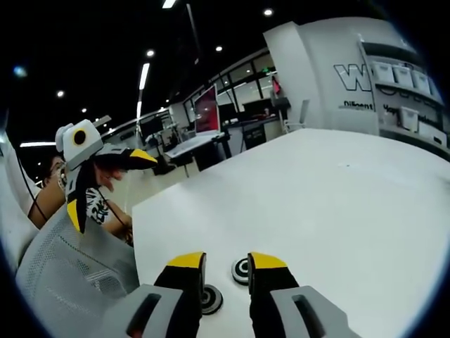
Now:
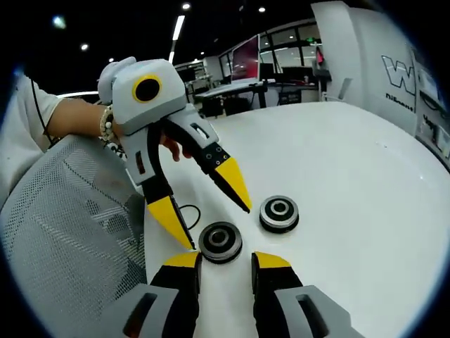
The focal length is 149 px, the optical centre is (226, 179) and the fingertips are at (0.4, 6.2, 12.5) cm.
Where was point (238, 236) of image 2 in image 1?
[218, 293]
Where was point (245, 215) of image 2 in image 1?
[221, 276]
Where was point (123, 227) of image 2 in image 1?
[116, 288]
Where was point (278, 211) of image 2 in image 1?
[246, 269]
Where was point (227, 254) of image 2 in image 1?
[212, 307]
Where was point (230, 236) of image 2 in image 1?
[211, 295]
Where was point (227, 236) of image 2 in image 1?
[209, 295]
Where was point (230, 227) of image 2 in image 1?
[211, 287]
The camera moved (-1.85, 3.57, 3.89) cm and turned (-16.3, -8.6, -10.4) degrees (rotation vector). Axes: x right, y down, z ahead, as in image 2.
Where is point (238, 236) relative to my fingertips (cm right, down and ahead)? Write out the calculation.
In image 1: (218, 293)
Lens distortion: too large to triangulate
Estimated depth ≈ 13.2 cm
Right of the camera ≈ 1.1 cm
Down from the camera ≈ 5.4 cm
From the fingertips = (right, down, depth) - fingertips = (1.1, 5.4, 13.2) - (0.4, 6.2, 12.5) = (0.7, -0.8, 0.7) cm
Is that point where the fingertips would close? maybe
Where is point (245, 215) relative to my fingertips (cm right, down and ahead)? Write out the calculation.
In image 1: (221, 276)
Lens distortion: too large to triangulate
Estimated depth ≈ 17.1 cm
Right of the camera ≈ 2.1 cm
Down from the camera ≈ 4.3 cm
From the fingertips = (right, down, depth) - fingertips = (2.1, 4.3, 17.1) - (0.4, 6.2, 12.5) = (1.7, -1.9, 4.6) cm
Is that point where the fingertips would close? no
